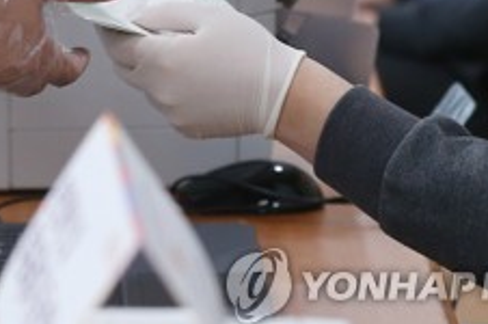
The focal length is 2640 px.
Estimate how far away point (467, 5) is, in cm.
271.5
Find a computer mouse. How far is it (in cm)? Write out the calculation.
Position in the image: (249, 189)
Edge pixels: (171, 191), (318, 186)
Apparent span = sqrt((318 - 171)^2 + (191 - 186)^2) = 147 px
True span ≈ 11.3 cm
Depth = focal length * true span / apparent span = 2640 * 11.3 / 147 = 202.9 cm
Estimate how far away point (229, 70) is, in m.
1.810
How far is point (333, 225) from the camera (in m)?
1.994
